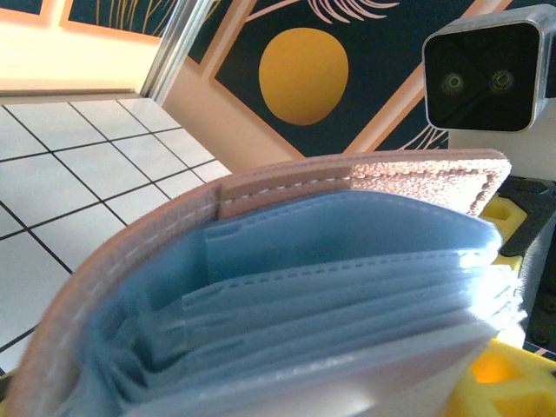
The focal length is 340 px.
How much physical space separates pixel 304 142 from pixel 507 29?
0.579 meters

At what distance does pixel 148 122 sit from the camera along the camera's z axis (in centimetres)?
65.7

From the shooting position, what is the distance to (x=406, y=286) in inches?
2.63

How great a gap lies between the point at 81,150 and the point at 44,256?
0.198 meters

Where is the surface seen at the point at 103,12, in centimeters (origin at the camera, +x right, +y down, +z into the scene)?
(-27.6, -31.7, 54.5)

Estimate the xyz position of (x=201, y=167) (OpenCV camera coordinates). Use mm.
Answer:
(-142, -83, 657)

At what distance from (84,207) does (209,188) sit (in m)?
0.434

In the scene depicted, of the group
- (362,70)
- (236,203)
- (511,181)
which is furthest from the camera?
(362,70)

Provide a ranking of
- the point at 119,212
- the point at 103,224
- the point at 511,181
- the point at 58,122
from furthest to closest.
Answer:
the point at 58,122 > the point at 119,212 > the point at 103,224 > the point at 511,181

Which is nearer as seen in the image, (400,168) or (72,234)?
(400,168)

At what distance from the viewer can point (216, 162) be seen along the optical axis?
2.310ft

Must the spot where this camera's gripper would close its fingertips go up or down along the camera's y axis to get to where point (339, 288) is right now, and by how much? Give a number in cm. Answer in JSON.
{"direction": "up", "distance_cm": 1.9}

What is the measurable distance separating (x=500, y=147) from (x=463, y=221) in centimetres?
10.2

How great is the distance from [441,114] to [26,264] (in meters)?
0.390

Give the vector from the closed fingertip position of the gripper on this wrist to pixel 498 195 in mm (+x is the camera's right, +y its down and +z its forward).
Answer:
(83, -40, 35)

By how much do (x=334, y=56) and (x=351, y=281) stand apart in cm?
63.9

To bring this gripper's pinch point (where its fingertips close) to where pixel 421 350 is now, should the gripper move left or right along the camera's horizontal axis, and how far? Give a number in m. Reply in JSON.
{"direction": "right", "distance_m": 0.024}

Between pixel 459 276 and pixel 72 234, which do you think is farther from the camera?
pixel 72 234

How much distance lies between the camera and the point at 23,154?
432mm

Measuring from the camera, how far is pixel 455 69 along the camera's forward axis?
0.140 meters

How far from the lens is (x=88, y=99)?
59.6cm

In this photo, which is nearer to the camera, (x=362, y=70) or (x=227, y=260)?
(x=227, y=260)

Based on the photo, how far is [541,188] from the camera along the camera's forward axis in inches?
5.23

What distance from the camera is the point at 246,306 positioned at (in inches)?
2.53

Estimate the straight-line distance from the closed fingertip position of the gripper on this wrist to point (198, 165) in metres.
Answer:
0.592

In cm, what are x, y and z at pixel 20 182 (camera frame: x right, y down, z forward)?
(-30.3, -3.3, 40.2)

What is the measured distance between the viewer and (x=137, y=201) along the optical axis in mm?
495
